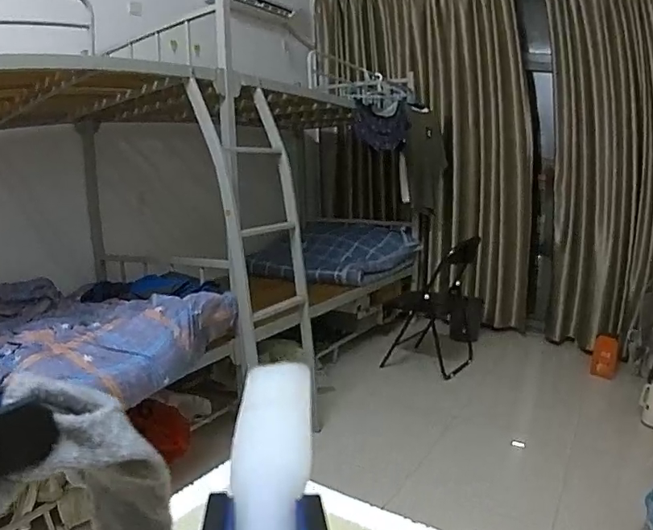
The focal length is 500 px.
Please report the distance between the lens and the surface at <68, 51>. No need to be exact. Write numbers in words.
=> Two hundred fifteen centimetres
What distance separates the surface at <394, 363> from the surface at <369, 326>? No need to be exact. Write numbers in words.
=> Thirty-six centimetres
Looking at this photo, is the surface at <426, 71> farther from the camera than the surface at <394, 363>?
=> Yes
Say whether the surface at <421, 193> is located less than 140 centimetres from the camera that shot this.
=> No
How much farther from the camera is the surface at <369, 326> than the surface at <422, 422>? No need to be exact. Write numbers in words.
=> Ninety-nine centimetres
How far apart, point to point, are the surface at <422, 422> and the surface at <426, 71>? No need to be exact. Write numbers in words.
=> Two hundred fifty centimetres
